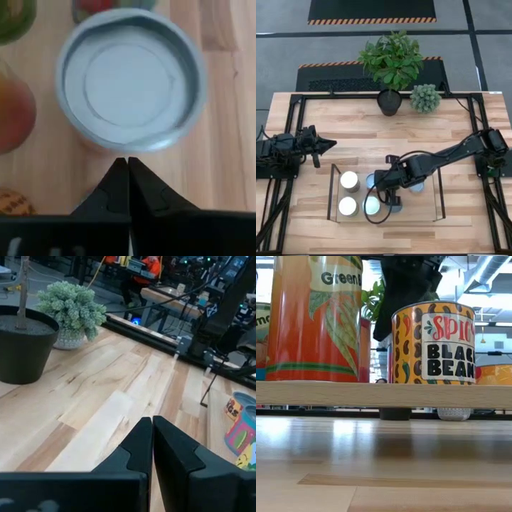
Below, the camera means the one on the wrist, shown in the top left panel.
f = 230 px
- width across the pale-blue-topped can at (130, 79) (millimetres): 65
